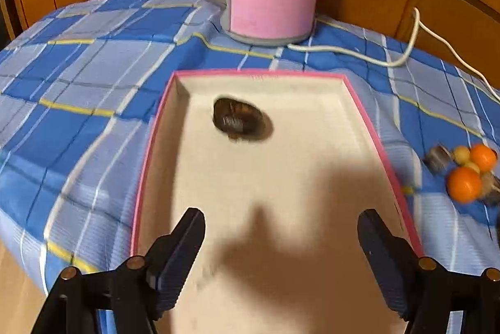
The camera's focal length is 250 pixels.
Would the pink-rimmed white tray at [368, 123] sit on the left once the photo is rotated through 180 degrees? yes
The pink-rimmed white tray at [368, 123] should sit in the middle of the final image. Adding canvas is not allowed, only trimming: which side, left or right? left
